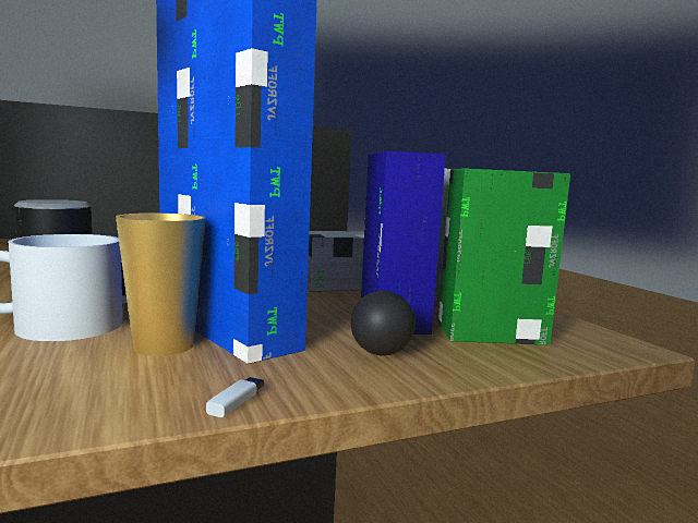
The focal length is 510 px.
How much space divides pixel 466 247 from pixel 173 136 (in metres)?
0.299

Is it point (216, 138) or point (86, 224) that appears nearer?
point (216, 138)

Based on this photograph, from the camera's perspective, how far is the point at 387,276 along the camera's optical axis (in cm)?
49.5

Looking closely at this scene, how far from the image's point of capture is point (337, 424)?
1.108ft

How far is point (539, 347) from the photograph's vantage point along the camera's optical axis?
19.28 inches

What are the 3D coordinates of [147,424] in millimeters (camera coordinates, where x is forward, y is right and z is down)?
(309, -123, 99)

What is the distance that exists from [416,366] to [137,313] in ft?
0.763

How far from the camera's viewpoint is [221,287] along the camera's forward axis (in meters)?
0.436

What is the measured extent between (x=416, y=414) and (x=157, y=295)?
0.222 meters

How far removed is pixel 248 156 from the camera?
38.6 centimetres

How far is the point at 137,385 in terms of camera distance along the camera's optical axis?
1.191 ft

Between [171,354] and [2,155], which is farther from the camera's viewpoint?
[2,155]

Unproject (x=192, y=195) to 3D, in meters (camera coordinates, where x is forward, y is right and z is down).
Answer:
(0.467, -0.144, -0.061)

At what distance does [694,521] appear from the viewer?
153.0 cm

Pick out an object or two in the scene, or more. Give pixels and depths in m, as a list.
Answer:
- box [502,255]: 0.480 m
- ball [383,323]: 0.418 m
- cup [161,279]: 0.404 m

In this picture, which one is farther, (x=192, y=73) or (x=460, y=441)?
(x=460, y=441)

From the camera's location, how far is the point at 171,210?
50.7 centimetres

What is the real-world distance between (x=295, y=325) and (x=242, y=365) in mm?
56
